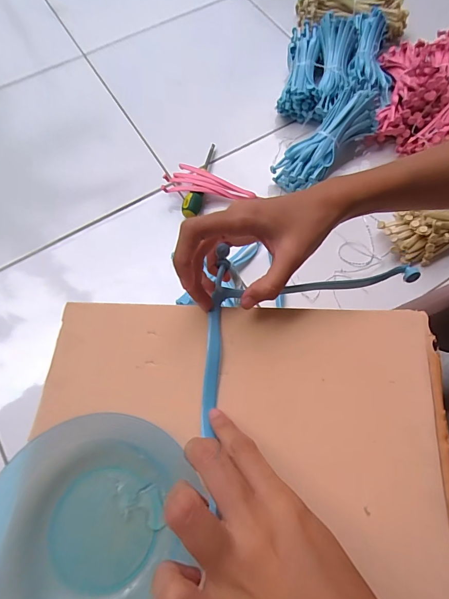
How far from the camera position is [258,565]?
5.79 inches

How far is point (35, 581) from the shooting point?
8.09 inches

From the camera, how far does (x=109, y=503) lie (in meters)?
0.229

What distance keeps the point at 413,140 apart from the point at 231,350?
20.27 inches

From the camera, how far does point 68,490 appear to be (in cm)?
22.9

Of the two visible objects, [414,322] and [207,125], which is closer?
[414,322]

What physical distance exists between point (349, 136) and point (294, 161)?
10.6 centimetres

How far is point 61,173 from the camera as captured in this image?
1.736 meters

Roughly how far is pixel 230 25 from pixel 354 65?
0.301 m

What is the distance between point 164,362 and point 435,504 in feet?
0.677

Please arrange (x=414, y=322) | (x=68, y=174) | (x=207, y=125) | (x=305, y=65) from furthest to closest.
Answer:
1. (x=68, y=174)
2. (x=207, y=125)
3. (x=305, y=65)
4. (x=414, y=322)

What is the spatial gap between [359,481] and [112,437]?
0.166 metres

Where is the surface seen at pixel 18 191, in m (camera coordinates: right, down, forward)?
(-0.992, -0.524, 1.734)

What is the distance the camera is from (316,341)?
26.0 cm

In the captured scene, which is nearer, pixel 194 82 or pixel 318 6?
pixel 318 6

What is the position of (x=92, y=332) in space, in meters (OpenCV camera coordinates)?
(-0.100, 0.025, 0.270)

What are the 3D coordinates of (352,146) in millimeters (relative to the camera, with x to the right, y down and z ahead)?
(237, -281, 621)

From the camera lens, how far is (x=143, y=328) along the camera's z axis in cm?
26.8

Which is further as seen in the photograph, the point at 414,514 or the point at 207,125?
the point at 207,125

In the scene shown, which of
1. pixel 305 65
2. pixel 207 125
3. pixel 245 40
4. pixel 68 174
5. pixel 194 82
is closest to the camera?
pixel 305 65

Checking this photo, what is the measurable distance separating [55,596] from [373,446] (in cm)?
21.3

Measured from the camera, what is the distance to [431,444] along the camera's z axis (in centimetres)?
23.0

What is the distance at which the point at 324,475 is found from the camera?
9.02 inches
